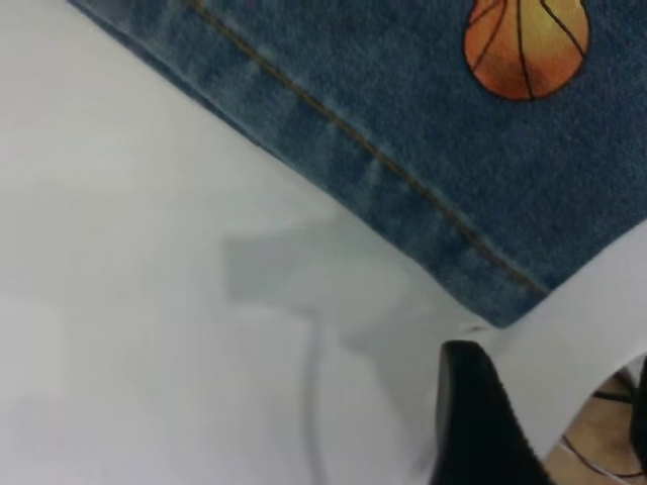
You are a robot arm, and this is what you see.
The surface at 191,381 sits 20 cm from the camera.
The z-distance from the camera to the surface at 144,424 is 20 cm.
The surface at 161,130 lies at roughly 16 cm from the camera.
Of the surface at 99,380 and the surface at 405,51, the camera is farther from the surface at 99,380.
Compared with the surface at 451,138, the surface at 413,305 is farther from the lens by 3 cm.
